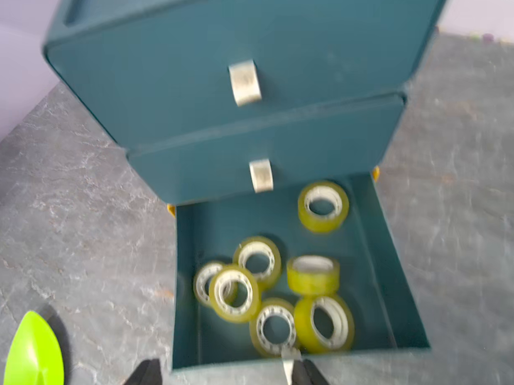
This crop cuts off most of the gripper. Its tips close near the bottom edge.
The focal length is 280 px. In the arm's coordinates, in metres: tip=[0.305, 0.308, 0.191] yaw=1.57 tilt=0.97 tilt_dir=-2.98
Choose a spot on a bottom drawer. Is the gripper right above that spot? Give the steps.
Bottom drawer: at (217, 223)
Going straight down, the gripper lands at: (269, 379)
Gap right in the picture ≈ -0.049 m
Gap up in the picture ≈ 0.149 m
Picture right, in the arm's axes = (cos(yaw), sin(yaw)) = (cos(1.57), sin(1.57)) = (0.001, 1.000)
Picture up, in the arm's axes = (-sin(yaw), cos(yaw)) = (-1.000, 0.001)
Move = gap right × picture right + gap up × picture up = -0.049 × (0.001, 1.000) + 0.149 × (-1.000, 0.001) = (-0.149, -0.049) m
New position = tip + move = (0.305, 0.308) + (-0.149, -0.049) = (0.156, 0.259) m
Length of the move = √((-0.149)² + (-0.049)²) = 0.157 m
Lined up (within 0.02 m)? 0.157 ≥ 0.02, so no
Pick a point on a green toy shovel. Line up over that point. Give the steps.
Green toy shovel: at (34, 365)
Going straight down, the gripper lands at: (269, 379)
Gap right in the picture ≈ -0.246 m
Gap up in the picture ≈ 0.011 m
Picture right, in the arm's axes = (cos(yaw), sin(yaw)) = (cos(1.57), sin(1.57)) = (0.001, 1.000)
Picture up, in the arm's axes = (-sin(yaw), cos(yaw)) = (-1.000, 0.001)
Move = gap right × picture right + gap up × picture up = -0.246 × (0.001, 1.000) + 0.011 × (-1.000, 0.001) = (-0.011, -0.246) m
New position = tip + move = (0.305, 0.308) + (-0.011, -0.246) = (0.294, 0.062) m
Length of the move = √((-0.011)² + (-0.246)²) = 0.246 m
Lined up already (within 0.02 m)? 0.246 ≥ 0.02, so no
